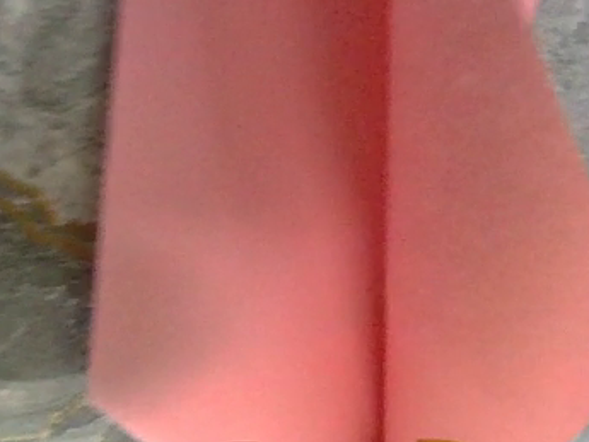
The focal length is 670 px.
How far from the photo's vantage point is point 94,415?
0.342 ft

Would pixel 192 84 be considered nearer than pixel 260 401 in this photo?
Yes

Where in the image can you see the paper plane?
[285, 157]

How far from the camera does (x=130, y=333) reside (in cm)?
10.0

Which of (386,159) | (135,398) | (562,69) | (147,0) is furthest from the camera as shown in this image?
(562,69)

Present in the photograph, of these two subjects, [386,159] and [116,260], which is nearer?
[116,260]

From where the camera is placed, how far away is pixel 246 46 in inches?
3.76

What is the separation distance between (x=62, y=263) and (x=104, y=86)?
0.024 meters

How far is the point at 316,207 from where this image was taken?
0.386 feet

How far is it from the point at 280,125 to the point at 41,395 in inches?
2.08

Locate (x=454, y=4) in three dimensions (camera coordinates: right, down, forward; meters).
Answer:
(0.026, -0.036, 0.109)

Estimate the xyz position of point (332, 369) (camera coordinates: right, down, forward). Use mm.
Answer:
(8, 30, 137)

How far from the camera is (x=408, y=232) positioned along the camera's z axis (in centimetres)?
13.0

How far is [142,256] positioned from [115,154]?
0.64 inches

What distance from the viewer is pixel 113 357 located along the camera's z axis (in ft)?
0.328

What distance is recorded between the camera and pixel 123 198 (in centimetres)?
9.1

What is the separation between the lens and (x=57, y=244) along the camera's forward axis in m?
0.088

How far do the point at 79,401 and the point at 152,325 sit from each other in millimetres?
16
